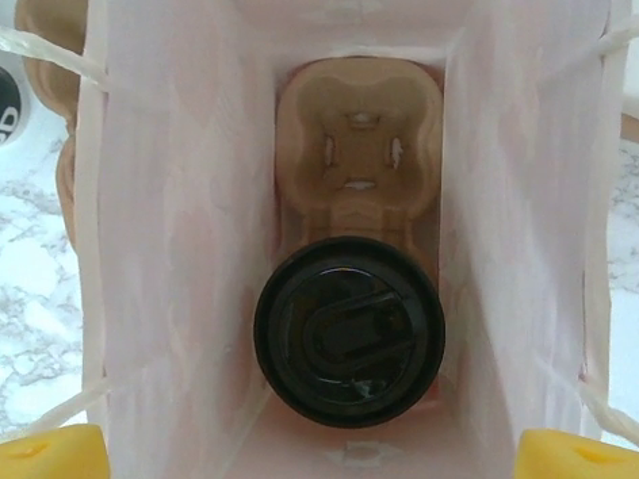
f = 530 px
[request] Turn the image a quarter turn anticlockwise: which of the carrier or the coffee is then nearer the left-hand edge?
a. the coffee b. the carrier
[reply] b. the carrier
[request] With focus locked on the carrier, does the coffee sit behind the focus or in front of the focus?
a. in front of the focus b. behind the focus
[reply] a. in front of the focus
[request] Plotting raw top-origin pixel (x, y) centers on a standard y-up chart, which point sits nearer the chart's bottom, the carrier or the coffee?
a. the carrier b. the coffee
[reply] a. the carrier
